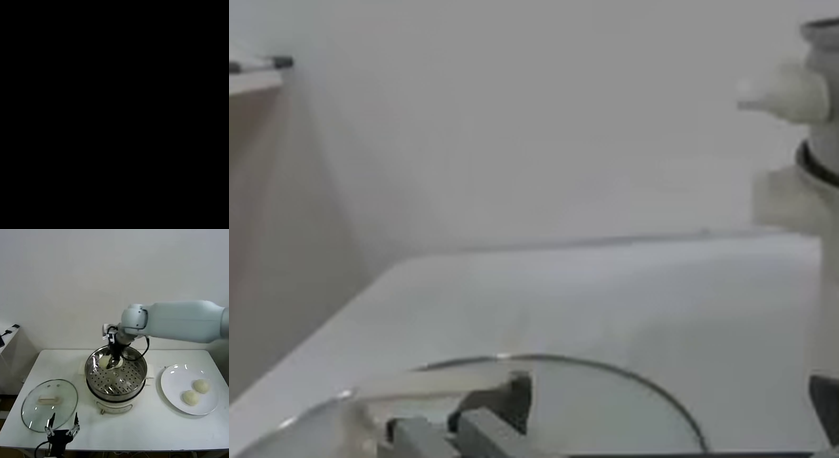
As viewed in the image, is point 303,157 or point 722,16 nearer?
point 722,16

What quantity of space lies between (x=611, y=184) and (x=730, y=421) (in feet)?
1.16

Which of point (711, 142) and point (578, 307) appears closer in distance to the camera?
point (578, 307)

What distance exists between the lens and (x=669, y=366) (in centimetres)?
47.5

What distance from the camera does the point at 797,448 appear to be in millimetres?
368

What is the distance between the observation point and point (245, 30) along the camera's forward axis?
760 millimetres

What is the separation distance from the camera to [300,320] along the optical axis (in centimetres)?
85.1

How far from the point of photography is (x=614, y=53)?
673 mm

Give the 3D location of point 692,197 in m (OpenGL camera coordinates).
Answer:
(0.164, 0.032, -0.698)

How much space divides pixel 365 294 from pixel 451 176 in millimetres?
152

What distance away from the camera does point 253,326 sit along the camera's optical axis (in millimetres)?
869

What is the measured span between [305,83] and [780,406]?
0.58 metres

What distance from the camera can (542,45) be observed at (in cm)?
68.9

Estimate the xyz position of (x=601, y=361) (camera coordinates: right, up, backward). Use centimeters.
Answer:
(4.9, -9.4, -49.2)

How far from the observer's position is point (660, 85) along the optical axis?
26.42 inches

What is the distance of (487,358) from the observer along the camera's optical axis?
52.7cm

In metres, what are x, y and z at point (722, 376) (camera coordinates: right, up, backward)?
(0.125, -0.098, -0.449)

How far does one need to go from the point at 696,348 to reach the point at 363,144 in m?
0.44

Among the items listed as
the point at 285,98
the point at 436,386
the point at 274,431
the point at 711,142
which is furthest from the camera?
the point at 285,98

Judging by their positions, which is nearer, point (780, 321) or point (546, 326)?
point (780, 321)

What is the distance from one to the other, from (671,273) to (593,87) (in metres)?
0.20

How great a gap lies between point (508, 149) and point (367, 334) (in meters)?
0.24

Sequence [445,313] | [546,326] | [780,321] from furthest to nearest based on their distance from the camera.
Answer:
[445,313], [546,326], [780,321]
